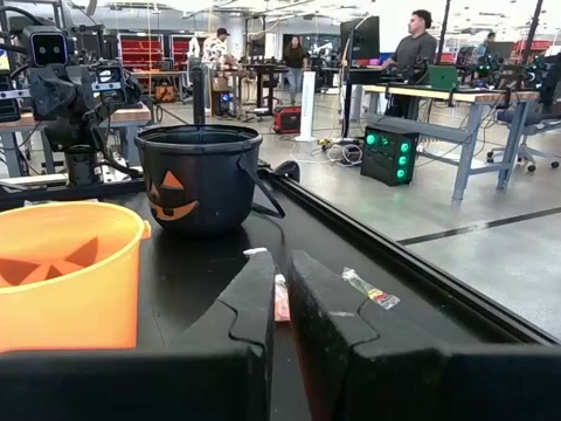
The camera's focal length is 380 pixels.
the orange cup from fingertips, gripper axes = left 119 mm / down 68 mm / forward 90 mm
